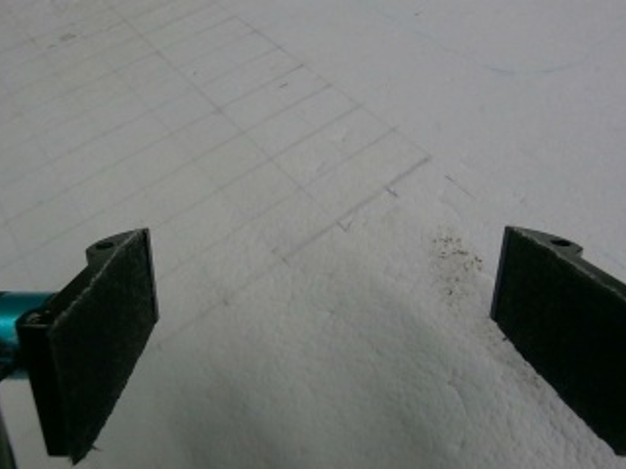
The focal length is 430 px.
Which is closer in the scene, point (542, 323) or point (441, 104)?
point (542, 323)

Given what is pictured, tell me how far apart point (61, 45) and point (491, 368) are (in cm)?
24.8

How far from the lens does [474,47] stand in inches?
8.22

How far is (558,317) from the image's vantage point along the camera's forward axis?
0.270 ft

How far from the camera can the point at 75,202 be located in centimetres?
15.6

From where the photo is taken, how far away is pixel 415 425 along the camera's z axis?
4.50 inches

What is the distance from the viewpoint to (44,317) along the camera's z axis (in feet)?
0.202

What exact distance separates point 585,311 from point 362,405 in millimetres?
62

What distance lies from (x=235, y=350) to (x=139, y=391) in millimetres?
29

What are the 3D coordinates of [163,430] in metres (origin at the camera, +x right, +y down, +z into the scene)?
(-0.041, 0.053, 0.112)

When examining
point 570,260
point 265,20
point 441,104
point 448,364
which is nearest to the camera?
point 570,260

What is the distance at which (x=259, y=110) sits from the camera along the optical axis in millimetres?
185

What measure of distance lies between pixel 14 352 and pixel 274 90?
0.156 metres

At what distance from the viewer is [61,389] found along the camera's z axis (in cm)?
6.1

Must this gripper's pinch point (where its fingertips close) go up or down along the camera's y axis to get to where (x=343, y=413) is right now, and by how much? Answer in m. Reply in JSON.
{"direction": "down", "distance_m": 0.042}

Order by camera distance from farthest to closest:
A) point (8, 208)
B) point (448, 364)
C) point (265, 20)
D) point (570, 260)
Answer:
point (265, 20) → point (8, 208) → point (448, 364) → point (570, 260)

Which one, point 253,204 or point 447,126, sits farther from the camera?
point 447,126

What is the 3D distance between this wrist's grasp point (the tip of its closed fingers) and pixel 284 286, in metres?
0.028

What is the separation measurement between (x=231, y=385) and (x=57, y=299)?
64 mm

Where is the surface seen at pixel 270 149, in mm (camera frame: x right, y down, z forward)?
(-17, -34, 171)

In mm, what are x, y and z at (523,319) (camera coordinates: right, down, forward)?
(44, 18, 93)

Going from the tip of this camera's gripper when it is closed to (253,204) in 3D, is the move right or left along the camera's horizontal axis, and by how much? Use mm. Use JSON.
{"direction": "left", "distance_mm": 22}

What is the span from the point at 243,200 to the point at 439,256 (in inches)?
2.80

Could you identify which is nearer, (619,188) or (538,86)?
(619,188)

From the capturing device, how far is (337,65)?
20.2 cm

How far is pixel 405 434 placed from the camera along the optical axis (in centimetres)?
11.3

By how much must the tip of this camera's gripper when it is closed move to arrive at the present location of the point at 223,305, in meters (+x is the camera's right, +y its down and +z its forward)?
(-0.028, 0.016, 0.020)
